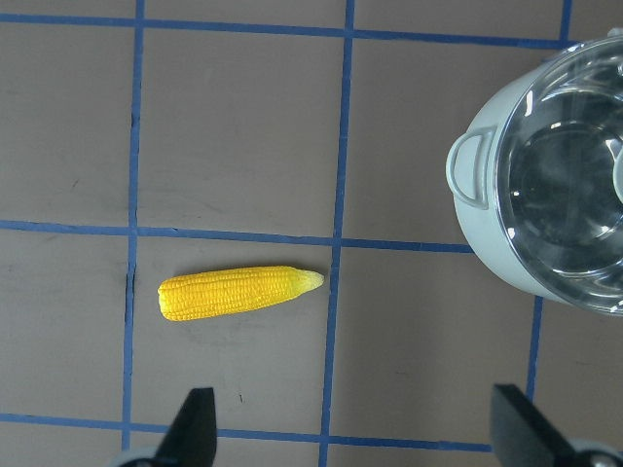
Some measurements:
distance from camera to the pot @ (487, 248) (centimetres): 42.7
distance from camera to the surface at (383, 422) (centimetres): 53.7
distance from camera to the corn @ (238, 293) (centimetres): 48.7
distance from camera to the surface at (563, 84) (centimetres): 40.9
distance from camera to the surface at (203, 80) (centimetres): 51.6
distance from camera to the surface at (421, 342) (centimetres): 53.0
